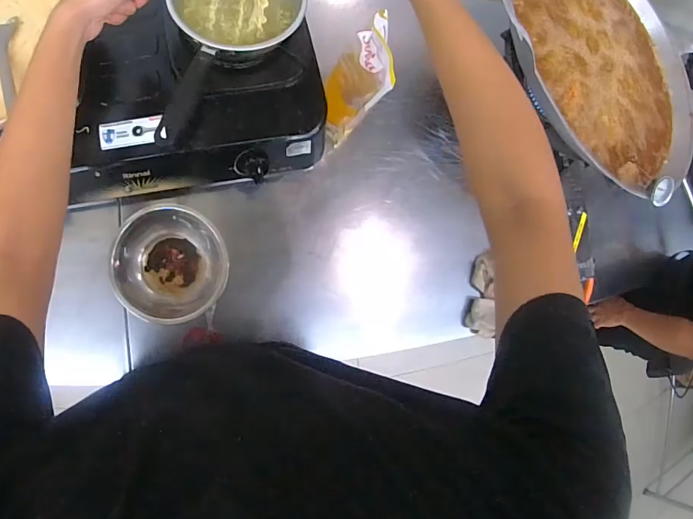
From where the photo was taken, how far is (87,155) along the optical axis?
58.1 centimetres

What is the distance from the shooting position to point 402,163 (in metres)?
0.874

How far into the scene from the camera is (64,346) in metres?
0.633

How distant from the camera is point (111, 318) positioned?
67.6 centimetres

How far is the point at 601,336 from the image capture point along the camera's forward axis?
45.77 inches

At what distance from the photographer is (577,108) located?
655mm

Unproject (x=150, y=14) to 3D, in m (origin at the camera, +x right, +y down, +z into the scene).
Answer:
(-0.288, -0.381, 0.594)

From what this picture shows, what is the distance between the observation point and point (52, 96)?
1.069 ft

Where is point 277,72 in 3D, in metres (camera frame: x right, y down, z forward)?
(-0.094, -0.275, 0.635)

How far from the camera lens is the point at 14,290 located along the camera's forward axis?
0.298 m

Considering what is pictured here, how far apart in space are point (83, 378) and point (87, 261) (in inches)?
7.77

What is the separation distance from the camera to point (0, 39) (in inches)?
18.31

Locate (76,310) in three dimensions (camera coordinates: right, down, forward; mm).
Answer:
(-426, 93, 650)
